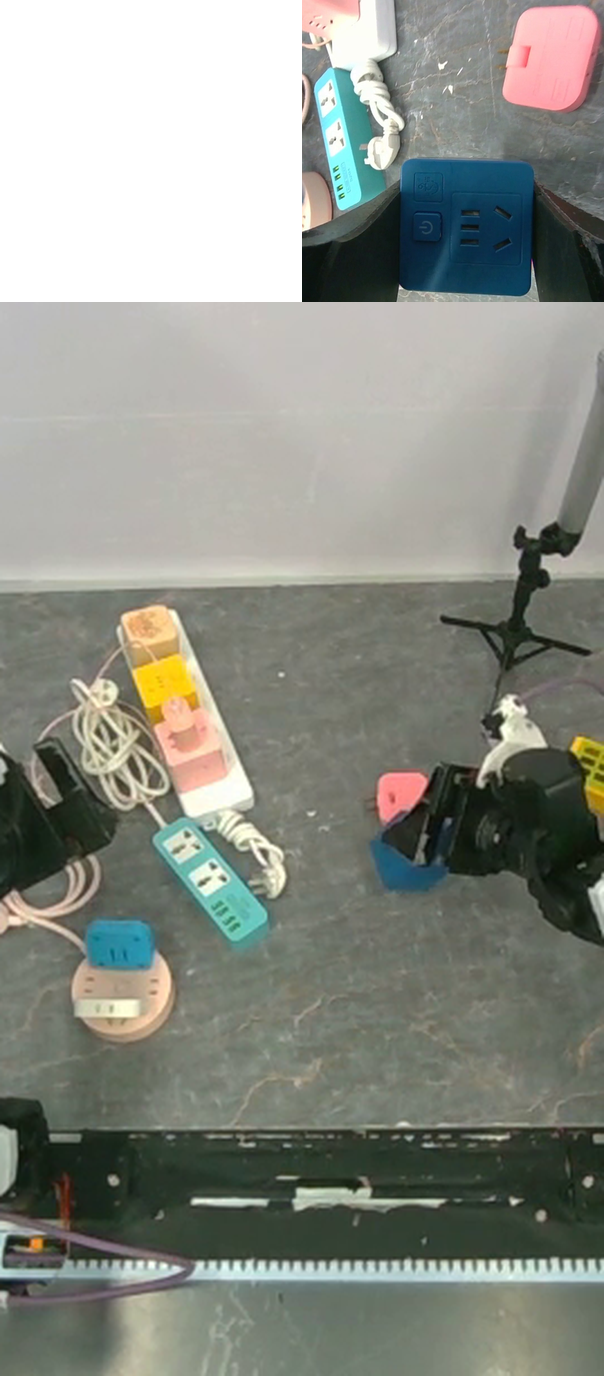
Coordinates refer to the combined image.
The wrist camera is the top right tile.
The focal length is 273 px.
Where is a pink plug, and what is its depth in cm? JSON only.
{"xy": [552, 57], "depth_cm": 17.3}
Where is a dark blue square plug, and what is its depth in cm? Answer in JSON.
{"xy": [466, 227], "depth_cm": 11.6}
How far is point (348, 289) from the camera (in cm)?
7.2
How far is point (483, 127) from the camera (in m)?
0.223
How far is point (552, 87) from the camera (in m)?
0.173
